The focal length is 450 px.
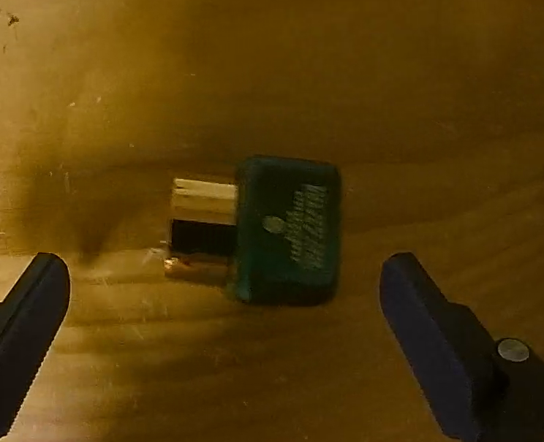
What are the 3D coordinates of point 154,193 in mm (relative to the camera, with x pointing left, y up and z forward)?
(37, 8, 138)

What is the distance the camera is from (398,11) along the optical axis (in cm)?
17.0

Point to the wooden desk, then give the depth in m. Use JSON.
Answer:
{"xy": [145, 88], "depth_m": 0.141}

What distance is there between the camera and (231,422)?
0.447ft

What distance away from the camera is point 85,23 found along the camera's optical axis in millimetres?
138

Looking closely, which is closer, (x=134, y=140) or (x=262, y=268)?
(x=262, y=268)

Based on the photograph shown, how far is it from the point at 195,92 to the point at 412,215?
0.088m

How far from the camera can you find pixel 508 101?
0.179 meters

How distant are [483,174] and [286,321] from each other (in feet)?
0.323

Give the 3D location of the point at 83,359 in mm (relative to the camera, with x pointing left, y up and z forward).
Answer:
(56, -45, 127)

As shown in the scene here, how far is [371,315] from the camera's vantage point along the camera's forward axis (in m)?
0.151

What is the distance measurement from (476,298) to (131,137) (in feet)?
0.460

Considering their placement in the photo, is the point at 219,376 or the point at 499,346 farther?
the point at 219,376

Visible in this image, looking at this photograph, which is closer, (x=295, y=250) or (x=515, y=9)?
(x=295, y=250)

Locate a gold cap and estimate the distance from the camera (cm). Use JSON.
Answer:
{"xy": [203, 197], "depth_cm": 10.9}

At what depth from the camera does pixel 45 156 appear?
0.428ft

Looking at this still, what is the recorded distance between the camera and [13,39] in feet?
0.427

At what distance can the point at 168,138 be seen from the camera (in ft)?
0.463
